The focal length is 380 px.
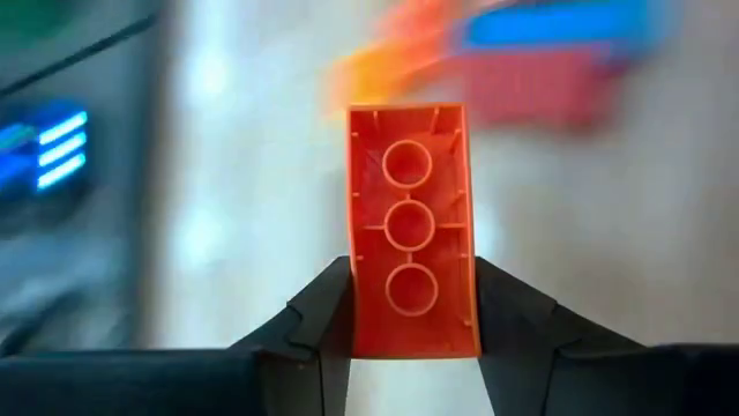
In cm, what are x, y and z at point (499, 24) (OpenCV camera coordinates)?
(5.7, -8.4, 16.8)

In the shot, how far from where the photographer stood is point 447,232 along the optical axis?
9.4 cm

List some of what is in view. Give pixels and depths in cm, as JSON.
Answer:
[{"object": "red long brick", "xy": [411, 250], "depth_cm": 9.0}]

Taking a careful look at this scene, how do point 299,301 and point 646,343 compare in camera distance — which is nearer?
point 299,301

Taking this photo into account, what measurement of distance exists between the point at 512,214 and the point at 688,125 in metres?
0.074

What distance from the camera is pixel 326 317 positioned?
0.069m

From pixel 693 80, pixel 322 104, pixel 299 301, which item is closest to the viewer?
pixel 299 301

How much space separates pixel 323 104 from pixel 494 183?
0.118 m

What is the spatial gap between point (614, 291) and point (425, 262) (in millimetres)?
106

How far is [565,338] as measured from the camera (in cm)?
6.1

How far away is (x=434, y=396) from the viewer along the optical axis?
187 millimetres

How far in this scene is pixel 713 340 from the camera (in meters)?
0.136

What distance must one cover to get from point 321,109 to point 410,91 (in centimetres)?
7.3

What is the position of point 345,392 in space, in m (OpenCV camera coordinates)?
(-0.006, 0.042, 0.085)

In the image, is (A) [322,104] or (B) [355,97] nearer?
(B) [355,97]

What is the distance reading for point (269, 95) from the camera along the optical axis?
0.855 ft

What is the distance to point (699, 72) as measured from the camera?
143 mm

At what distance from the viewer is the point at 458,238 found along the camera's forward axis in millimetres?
94
